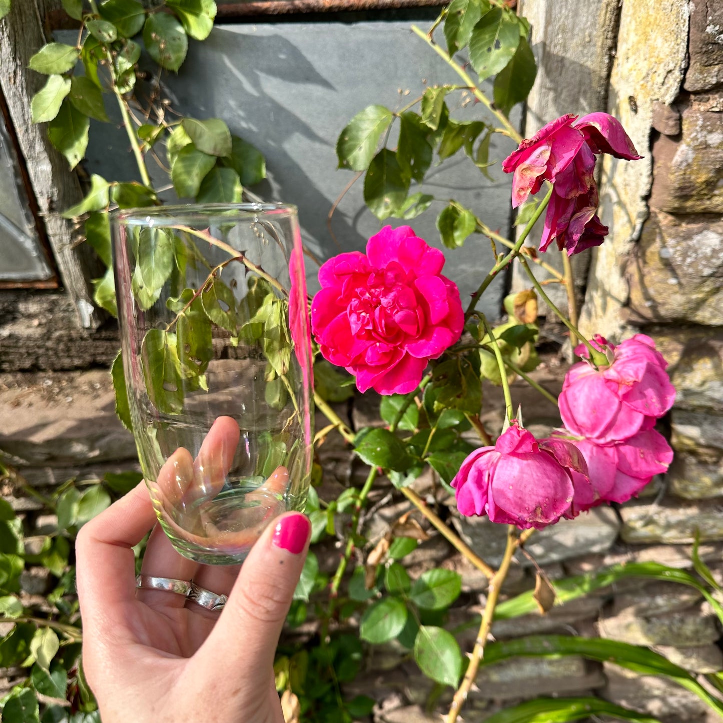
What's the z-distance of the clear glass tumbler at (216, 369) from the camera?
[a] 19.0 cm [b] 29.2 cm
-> b
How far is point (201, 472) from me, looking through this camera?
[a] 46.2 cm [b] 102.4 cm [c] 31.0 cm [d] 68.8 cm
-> c
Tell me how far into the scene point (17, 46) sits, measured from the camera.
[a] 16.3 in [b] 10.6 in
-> a
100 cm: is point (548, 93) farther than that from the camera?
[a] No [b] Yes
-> a
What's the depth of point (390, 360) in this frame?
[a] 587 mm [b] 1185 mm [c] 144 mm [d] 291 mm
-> d
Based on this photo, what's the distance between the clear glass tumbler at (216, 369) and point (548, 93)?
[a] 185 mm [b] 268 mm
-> b
